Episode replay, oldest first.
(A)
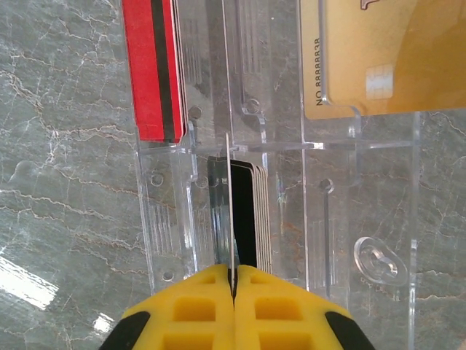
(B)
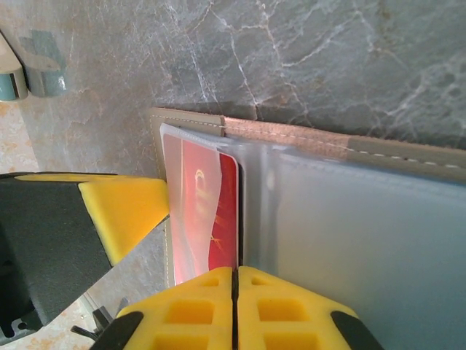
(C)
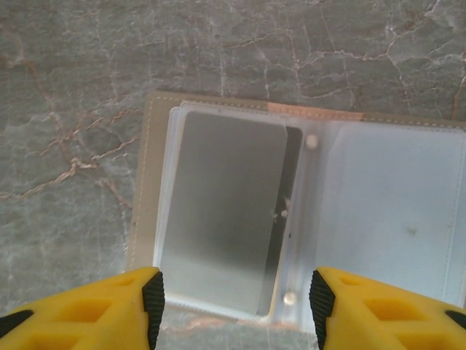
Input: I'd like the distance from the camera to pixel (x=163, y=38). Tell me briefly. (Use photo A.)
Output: Along the camera's viewing axis, pixel (x=163, y=38) is 11.6 centimeters out.
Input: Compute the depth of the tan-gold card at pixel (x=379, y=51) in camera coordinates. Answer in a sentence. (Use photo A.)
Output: Judging by eye, the tan-gold card at pixel (x=379, y=51) is 9.2 centimeters from the camera.
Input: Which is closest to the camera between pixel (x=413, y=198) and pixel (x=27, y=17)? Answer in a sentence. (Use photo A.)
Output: Looking at pixel (x=413, y=198) and pixel (x=27, y=17), what sits nearer the lens is pixel (x=27, y=17).
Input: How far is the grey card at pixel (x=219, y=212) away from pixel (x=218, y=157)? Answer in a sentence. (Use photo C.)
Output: A string stretched from the grey card at pixel (x=219, y=212) to pixel (x=218, y=157) would measure 2.5 centimeters.
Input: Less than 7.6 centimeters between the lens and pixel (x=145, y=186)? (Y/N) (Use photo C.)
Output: N
